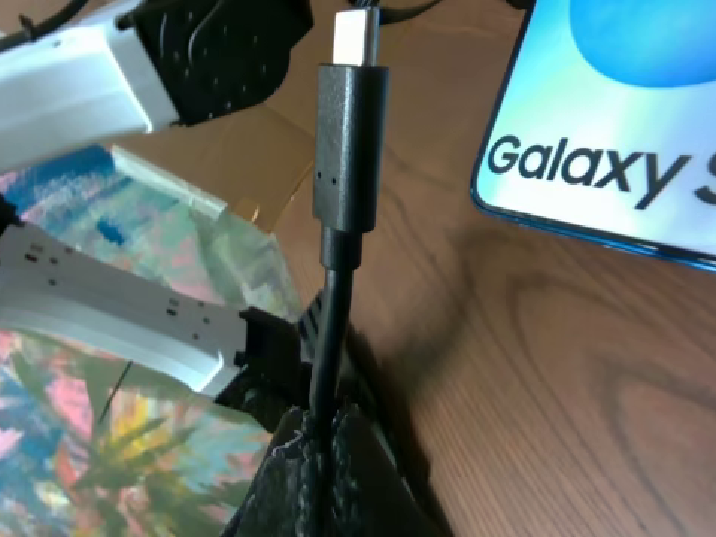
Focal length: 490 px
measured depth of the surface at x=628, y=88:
0.090 m.
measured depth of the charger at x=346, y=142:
0.080 m.
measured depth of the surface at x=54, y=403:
1.024 m.
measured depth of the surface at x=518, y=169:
0.107 m.
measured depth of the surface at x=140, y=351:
0.341 m.
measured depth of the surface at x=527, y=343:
0.389 m.
